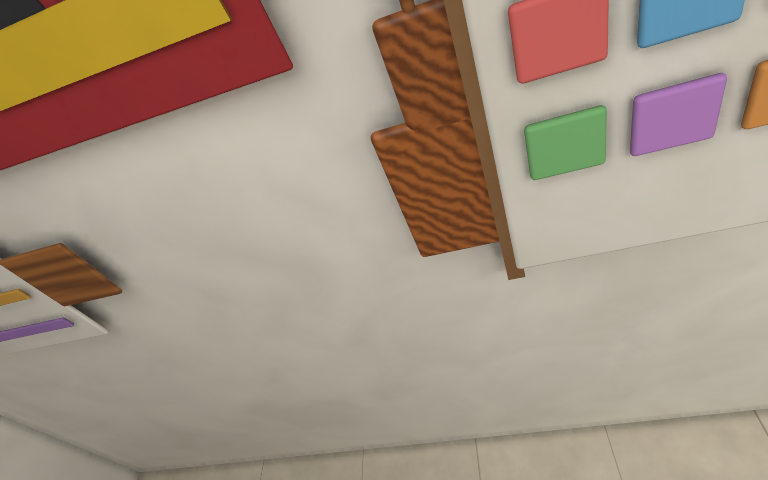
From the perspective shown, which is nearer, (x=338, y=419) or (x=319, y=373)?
(x=319, y=373)

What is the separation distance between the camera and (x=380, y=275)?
3.830 feet

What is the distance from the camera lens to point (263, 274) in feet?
3.847

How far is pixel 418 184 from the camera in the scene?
0.862 metres

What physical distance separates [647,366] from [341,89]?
139.2cm

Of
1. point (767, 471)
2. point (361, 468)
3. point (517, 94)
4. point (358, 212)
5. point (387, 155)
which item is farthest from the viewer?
point (361, 468)

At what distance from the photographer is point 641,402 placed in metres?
1.716

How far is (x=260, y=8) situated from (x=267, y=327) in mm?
957

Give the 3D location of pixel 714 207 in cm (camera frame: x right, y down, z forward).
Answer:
(65.4, -6.4, 88.0)

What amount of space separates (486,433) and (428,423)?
0.286 m

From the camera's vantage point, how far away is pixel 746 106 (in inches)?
27.95

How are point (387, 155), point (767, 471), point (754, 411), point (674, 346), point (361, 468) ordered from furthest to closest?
point (361, 468) → point (754, 411) → point (767, 471) → point (674, 346) → point (387, 155)

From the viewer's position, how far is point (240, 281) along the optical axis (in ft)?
3.925

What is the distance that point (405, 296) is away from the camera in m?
1.234

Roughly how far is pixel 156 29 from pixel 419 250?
25.20 inches

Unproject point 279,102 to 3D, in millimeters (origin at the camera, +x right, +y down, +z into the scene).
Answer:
(-189, -249, 805)

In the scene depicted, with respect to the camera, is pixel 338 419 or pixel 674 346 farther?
pixel 338 419

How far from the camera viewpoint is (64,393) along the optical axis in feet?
5.720

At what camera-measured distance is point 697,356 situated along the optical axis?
1.450 metres

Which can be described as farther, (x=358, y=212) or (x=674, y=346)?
(x=674, y=346)

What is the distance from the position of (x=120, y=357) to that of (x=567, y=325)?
57.87 inches

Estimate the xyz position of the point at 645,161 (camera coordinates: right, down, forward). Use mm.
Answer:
(472, -142, 801)

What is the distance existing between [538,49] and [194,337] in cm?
127.5
